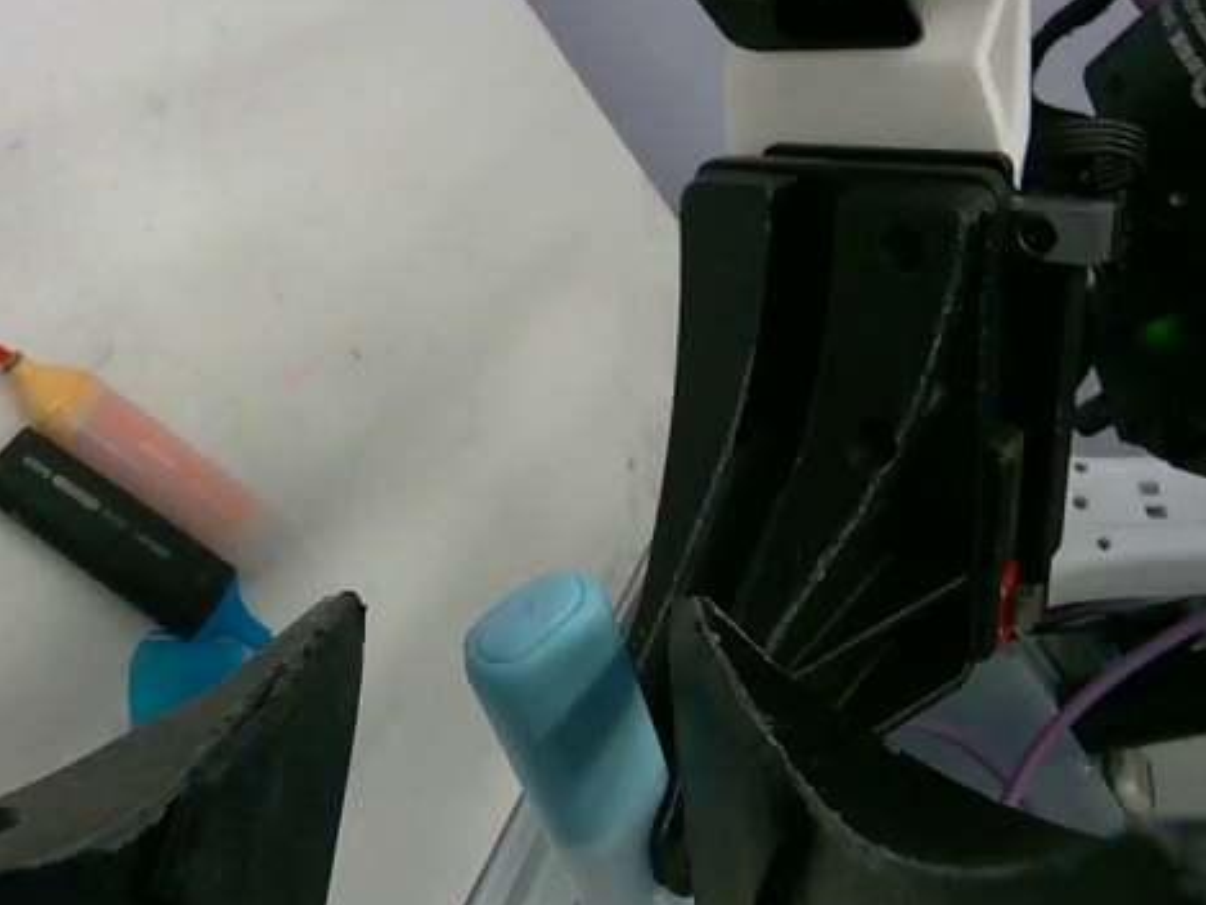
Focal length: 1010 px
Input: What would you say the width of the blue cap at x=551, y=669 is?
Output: 2.2 cm
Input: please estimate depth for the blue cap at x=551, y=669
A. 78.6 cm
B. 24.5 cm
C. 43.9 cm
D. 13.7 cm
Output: D
